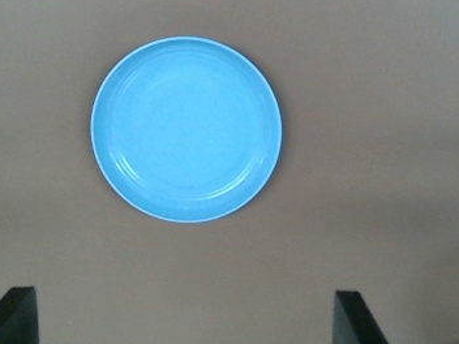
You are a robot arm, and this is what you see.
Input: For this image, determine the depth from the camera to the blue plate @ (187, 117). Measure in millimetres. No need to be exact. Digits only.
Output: 537
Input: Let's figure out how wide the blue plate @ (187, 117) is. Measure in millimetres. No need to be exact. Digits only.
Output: 197
